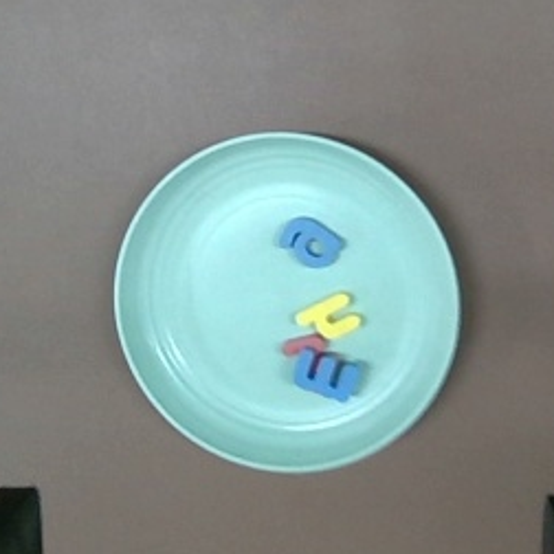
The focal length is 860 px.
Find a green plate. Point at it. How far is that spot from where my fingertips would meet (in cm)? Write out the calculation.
Where the fingertips would meet: pixel (294, 538), depth ≈ 16.4 cm
Green plate: pixel (212, 293), depth ≈ 51.3 cm
Ahead = object depth - fingertip depth = 51.3 - 16.4 = 34.9 cm
Right of the fingertips ≈ -7.1 cm
Down from the fingertips ≈ -1.6 cm
Straight-line distance = √(ahead² + right² + down²) = √(34.9² + (-7.1)² + (-1.6)²) = 35.7 cm
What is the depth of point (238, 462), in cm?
50.5
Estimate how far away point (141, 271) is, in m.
0.50
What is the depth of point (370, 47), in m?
0.49
